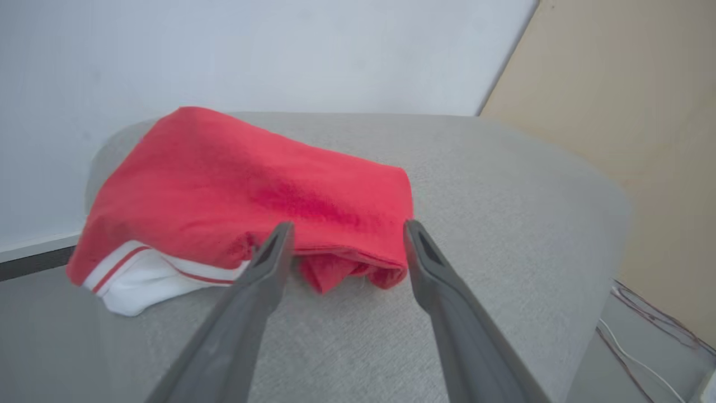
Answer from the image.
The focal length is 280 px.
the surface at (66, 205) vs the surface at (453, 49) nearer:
The surface at (66, 205).
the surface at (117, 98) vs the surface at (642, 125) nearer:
The surface at (117, 98).
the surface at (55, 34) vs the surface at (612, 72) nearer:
The surface at (55, 34).
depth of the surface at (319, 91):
59.9 centimetres.
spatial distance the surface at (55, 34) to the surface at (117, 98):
10.1 centimetres.
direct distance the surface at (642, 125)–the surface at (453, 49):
50.7 centimetres.
